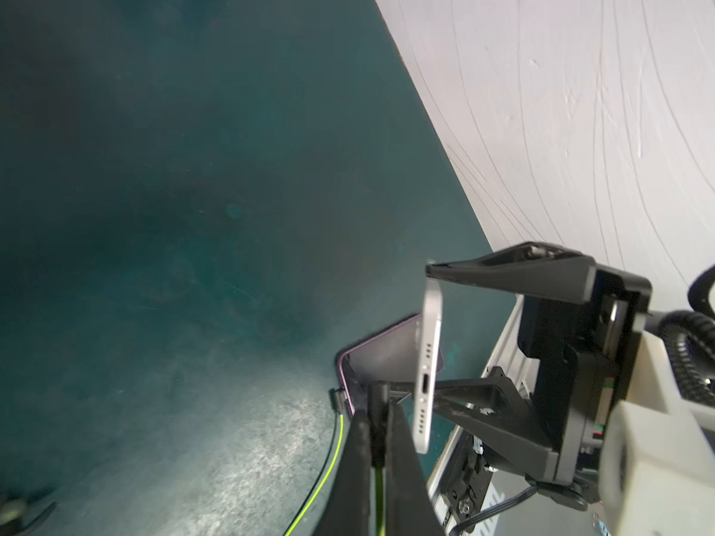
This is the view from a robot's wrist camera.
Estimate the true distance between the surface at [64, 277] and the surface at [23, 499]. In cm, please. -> roughly 11.3 cm
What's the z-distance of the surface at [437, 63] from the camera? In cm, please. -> roughly 51.8 cm
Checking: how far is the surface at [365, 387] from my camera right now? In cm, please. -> roughly 31.4 cm
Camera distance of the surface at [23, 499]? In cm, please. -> roughly 17.3 cm
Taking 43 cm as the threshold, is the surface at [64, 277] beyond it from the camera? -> no
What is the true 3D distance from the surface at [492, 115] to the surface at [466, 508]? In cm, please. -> roughly 53.8 cm
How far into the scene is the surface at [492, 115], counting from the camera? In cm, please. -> roughly 49.8 cm
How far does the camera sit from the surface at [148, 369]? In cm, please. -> roughly 21.5 cm
